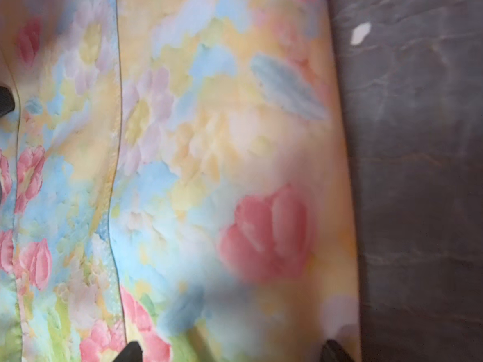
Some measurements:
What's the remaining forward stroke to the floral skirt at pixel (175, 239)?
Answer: 2.6 centimetres.
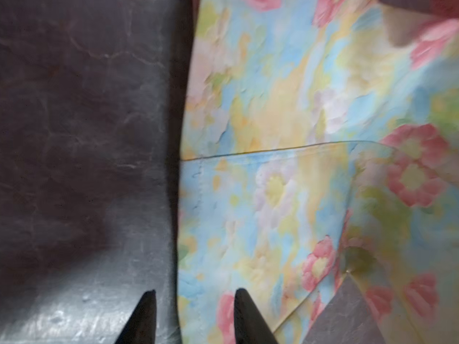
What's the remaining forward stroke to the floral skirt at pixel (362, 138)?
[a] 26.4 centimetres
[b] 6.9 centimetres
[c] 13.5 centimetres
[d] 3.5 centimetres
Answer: [c]
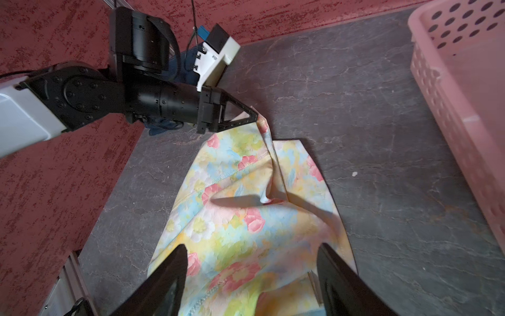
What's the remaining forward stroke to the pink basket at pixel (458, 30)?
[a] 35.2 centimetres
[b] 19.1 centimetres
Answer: [b]
